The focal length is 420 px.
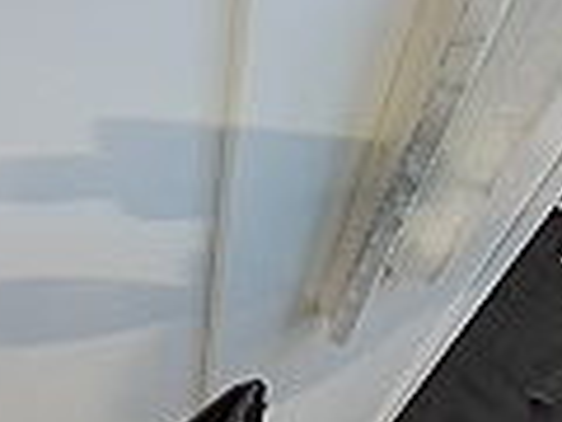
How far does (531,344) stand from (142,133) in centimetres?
158.8

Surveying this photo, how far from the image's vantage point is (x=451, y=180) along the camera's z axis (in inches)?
9.05

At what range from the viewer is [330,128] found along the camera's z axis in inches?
6.36

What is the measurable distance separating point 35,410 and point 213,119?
5.10 inches

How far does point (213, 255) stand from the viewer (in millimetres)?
168

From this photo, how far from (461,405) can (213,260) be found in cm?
125.1

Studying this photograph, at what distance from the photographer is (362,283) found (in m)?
0.207

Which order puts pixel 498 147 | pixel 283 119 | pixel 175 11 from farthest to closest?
pixel 498 147, pixel 283 119, pixel 175 11

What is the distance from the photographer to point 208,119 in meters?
0.127

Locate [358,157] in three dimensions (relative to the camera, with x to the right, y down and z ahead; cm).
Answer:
(3.4, -2.4, 18.4)

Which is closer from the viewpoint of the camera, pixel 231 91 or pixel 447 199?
pixel 231 91

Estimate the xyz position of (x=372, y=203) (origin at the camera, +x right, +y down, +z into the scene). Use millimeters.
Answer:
(43, -3, 194)

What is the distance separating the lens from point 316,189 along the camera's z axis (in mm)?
182

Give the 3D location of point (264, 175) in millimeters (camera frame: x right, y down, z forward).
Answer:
(-6, -13, 157)

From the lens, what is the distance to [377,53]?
0.150m

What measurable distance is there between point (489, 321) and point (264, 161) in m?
1.500

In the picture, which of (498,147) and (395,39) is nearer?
(395,39)

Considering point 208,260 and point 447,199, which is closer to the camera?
point 208,260

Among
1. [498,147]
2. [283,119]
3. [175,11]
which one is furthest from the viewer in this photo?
[498,147]

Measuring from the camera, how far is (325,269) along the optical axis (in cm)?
23.4

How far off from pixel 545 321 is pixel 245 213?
5.382 ft

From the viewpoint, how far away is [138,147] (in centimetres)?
12.0

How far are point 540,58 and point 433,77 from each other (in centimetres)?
7.5
